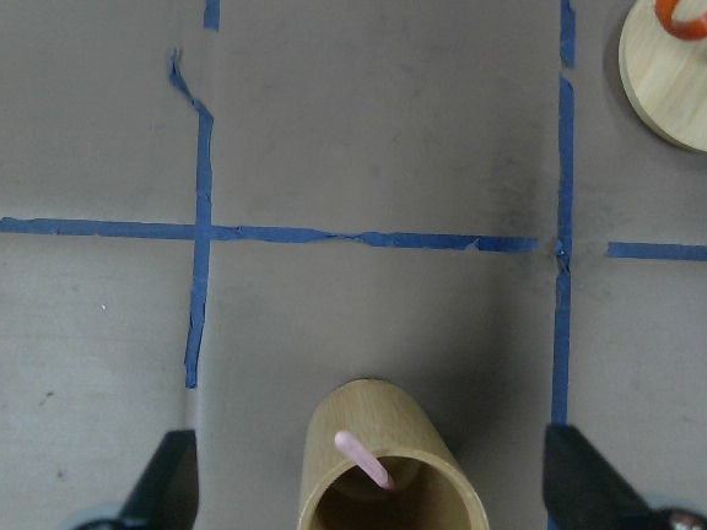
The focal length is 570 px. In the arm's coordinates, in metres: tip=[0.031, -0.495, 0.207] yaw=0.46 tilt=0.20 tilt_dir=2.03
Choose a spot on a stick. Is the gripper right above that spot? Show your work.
Stick: at (361, 457)
Spot straight below the gripper: (346, 360)
Error right in the image ≈ 0.002 m
Error up in the image ≈ -0.025 m
Image right, in the arm's axes = (cos(yaw), sin(yaw)) = (cos(0.46), sin(0.46)) = (0.896, 0.444)
Image up, in the arm's axes = (-sin(yaw), cos(yaw)) = (-0.444, 0.896)
Move = error right × image right + error up × image up = 0.002 × (0.896, 0.444) + (-0.025) × (-0.444, 0.896) = (0.013, -0.022) m
New position = tip + move = (0.031, -0.495) + (0.013, -0.022) = (0.044, -0.517) m
Distance to move = √(0.013² + (-0.022)²) = 0.026 m
Lined up (within 0.02 m)? 0.026 ≥ 0.02, so no
